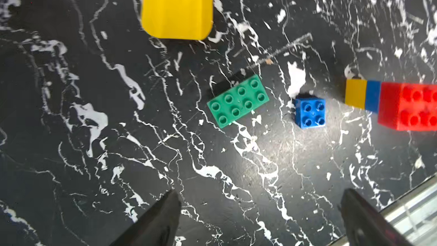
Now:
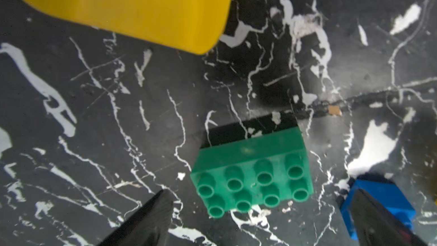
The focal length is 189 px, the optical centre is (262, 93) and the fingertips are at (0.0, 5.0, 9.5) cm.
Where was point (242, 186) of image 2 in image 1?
[233, 100]
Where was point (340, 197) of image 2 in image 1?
[292, 114]
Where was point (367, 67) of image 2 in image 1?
[275, 38]
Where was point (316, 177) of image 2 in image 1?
[273, 102]
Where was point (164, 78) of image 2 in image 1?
[187, 64]
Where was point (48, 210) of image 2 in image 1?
[120, 174]
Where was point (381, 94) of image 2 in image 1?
[286, 48]
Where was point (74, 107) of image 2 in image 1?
[144, 90]
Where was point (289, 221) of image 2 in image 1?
[270, 142]
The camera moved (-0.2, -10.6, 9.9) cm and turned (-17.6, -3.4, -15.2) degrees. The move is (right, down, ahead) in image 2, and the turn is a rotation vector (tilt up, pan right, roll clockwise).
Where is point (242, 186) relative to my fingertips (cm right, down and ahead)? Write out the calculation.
Match in image 1: (233, 100)
Lens distortion: small
Corrected for the turn = (233, 100) rotated by (17.6, 3.4, 15.2) degrees = (250, 35)
Parallax in y = 35 - 186 = -151 px
Pixels from centre = 35 - 93 = -58 px
Depth = (focal length * move down - pixels from centre * move ahead) / parallax = (189 * (-10.6) - (-58) * 9.9) / (-151) = (-2003.4 - (-574.2)) / (-151) = -1429.2 / (-151) = 9.5 cm
Right of the camera: about -1.0 cm
Down from the camera: about 4.4 cm
Offset = (right, down, depth) - fingertips = (-1.0, 4.4, 9.5) - (0.0, 5.0, 9.5) = (-1.0, -0.6, 0.0) cm
Between the fingers? yes
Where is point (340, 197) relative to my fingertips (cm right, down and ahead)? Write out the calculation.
Match in image 1: (292, 114)
Lens distortion: small
Corrected for the turn = (292, 114) rotated by (17.6, 3.4, 15.2) degrees = (305, 65)
Parallax in y = 65 - 197 = -132 px
Pixels from centre = 65 - 93 = -28 px
Depth = (focal length * move down - pixels from centre * move ahead) / parallax = (189 * (-10.6) - (-28) * 9.9) / (-132) = (-2003.4 - (-277.2)) / (-132) = -1726.2 / (-132) = 13.1 cm
Right of the camera: about 5.4 cm
Down from the camera: about 6.8 cm
Offset = (right, down, depth) - fingertips = (5.4, 6.8, 13.1) - (0.0, 5.0, 9.5) = (5.4, 1.8, 3.6) cm
Between the fingers? no
